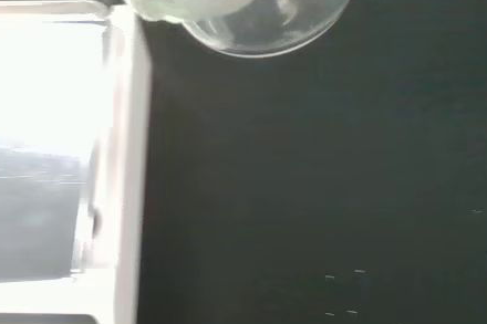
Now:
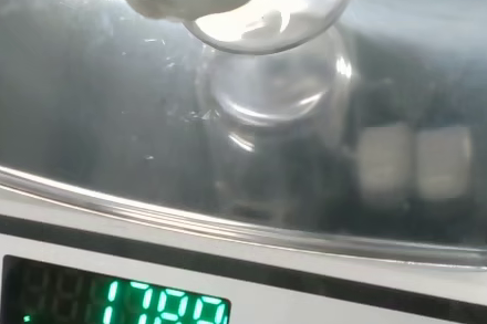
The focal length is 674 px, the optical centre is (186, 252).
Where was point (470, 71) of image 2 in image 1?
[57, 181]
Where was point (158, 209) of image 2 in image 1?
out of view
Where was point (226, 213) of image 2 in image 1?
out of view
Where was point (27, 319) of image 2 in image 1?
out of view
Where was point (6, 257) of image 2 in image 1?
out of view
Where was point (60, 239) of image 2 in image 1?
out of view
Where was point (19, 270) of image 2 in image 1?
out of view
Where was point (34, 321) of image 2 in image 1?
out of view
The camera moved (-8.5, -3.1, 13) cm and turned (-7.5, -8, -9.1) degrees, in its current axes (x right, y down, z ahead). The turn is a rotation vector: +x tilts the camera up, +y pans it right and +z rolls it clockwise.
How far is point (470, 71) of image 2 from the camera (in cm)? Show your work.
Same point in image 1: (57, 181)
Lens distortion: small
Without the rotation = (57, 181) rotated by (7.5, 8, 9.1) degrees = (170, 80)
Disparity in x = 170 - 470 = -300 px
Pixels from centre = 170 - 186 = -16 px
Depth = (focal length * move right - pixels from centre * move ahead) / disparity = (674 * (-8.5) - (-16) * 13) / (-300) = (-5729 - (-208)) / (-300) = -5521 / (-300) = 18.4 cm
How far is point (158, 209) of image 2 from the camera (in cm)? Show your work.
Same point in image 1: out of view, so can't triangulate
Depth: about 18.8 cm
